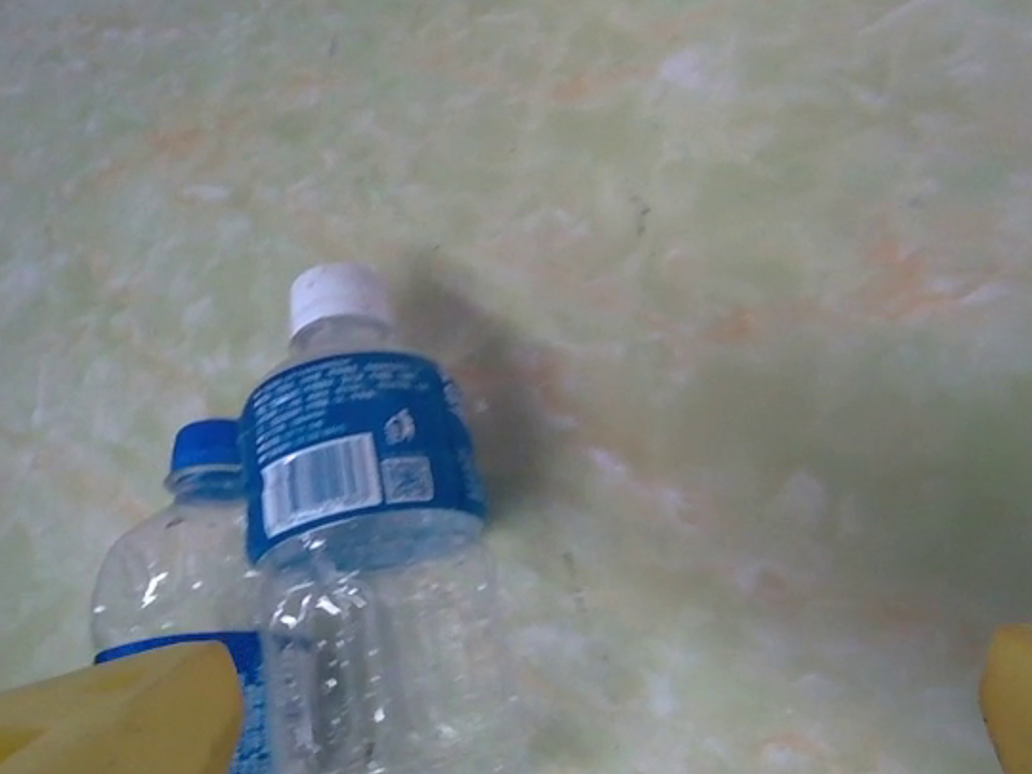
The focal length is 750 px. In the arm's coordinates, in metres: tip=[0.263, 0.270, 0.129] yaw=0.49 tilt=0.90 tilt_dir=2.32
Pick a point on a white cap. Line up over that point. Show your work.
White cap: pixel (343, 293)
Going straight down, the gripper lands at: (745, 691)
Offset right in the picture: about -0.103 m
Offset up in the picture: about 0.114 m
Picture right, in the arm's axes = (cos(yaw), sin(yaw)) = (cos(0.49), sin(0.49)) = (0.882, 0.471)
Picture up, in the arm's axes = (-sin(yaw), cos(yaw)) = (-0.471, 0.882)
Move = offset right * picture right + offset up * picture up = -0.103 * (0.882, 0.471) + 0.114 * (-0.471, 0.882) = (-0.145, 0.052) m
Target = tip + move = (0.263, 0.270) + (-0.145, 0.052) = (0.118, 0.322) m
Length of the move = sqrt((-0.145)^2 + 0.052^2) = 0.154 m
Already lined up (within 0.02 m)? 0.154 >= 0.02, so no
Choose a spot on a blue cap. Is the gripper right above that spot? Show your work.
Blue cap: pixel (203, 440)
Going straight down, the gripper lands at: (745, 691)
Offset right in the picture: about -0.154 m
Offset up in the picture: about 0.075 m
Picture right, in the arm's axes = (cos(yaw), sin(yaw)) = (cos(0.49), sin(0.49)) = (0.882, 0.471)
Picture up, in the arm's axes = (-sin(yaw), cos(yaw)) = (-0.471, 0.882)
Move = offset right * picture right + offset up * picture up = -0.154 * (0.882, 0.471) + 0.075 * (-0.471, 0.882) = (-0.171, -0.006) m
Target = tip + move = (0.263, 0.270) + (-0.171, -0.006) = (0.092, 0.264) m
Length of the move = sqrt((-0.171)^2 + (-0.006)^2) = 0.171 m
Lined up (within 0.02 m)? 0.171 >= 0.02, so no
